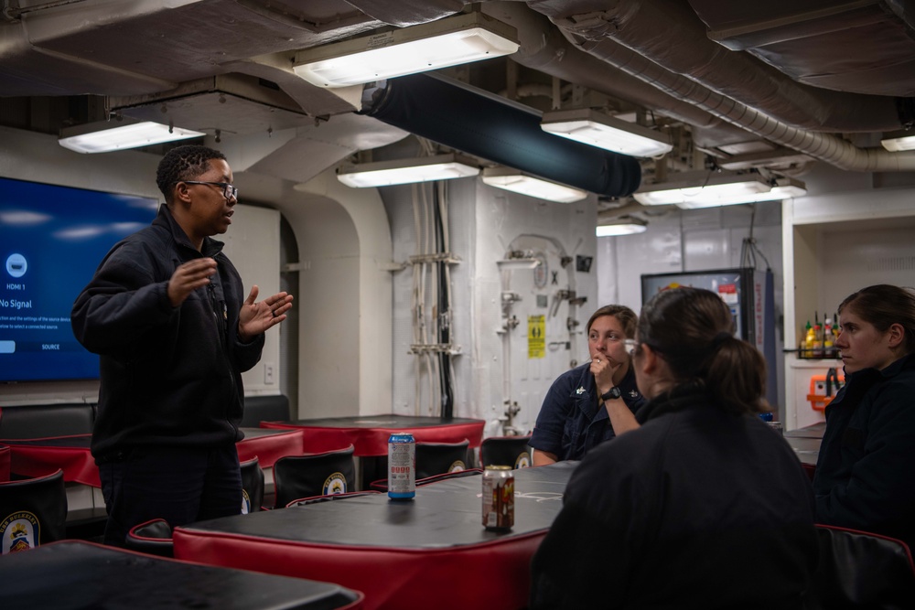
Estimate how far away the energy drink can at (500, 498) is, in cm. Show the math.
Endpoints: (498, 465), (498, 532)
True size: about 15.3 cm
Size in the image = 532 - 465 = 67 px
Focal length: about 890 px
Depth = focal length * true size / size in the image = 890 * 15.3 / 67 = 203.2 cm
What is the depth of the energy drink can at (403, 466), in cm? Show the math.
Endpoints: (401, 433), (401, 500)
True size: about 18.8 cm
Size in the image = 500 - 433 = 67 px
Depth = focal length * true size / size in the image = 890 * 18.8 / 67 = 249.7 cm
